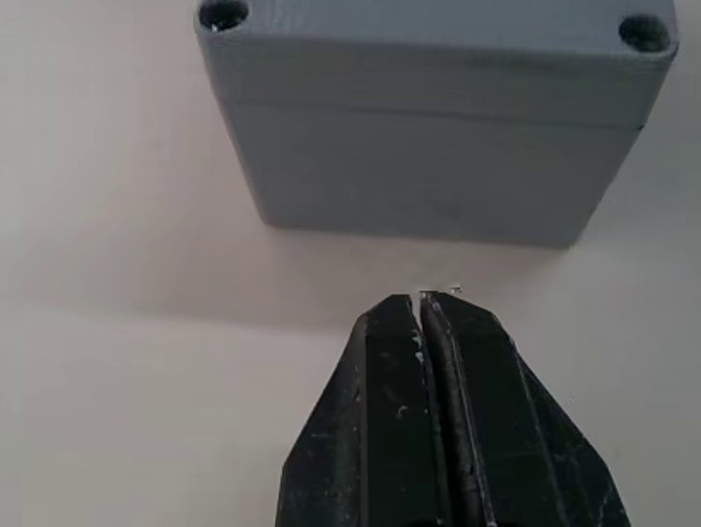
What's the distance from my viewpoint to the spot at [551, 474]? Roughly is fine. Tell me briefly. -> Roughly 6 cm from the viewpoint.
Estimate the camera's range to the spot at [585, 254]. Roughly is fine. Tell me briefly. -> Depth: 16 cm.
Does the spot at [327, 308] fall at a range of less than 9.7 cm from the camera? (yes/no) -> No.
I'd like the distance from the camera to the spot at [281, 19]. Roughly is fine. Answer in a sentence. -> That's 11 cm.
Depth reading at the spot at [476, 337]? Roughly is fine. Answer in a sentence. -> That's 8 cm.
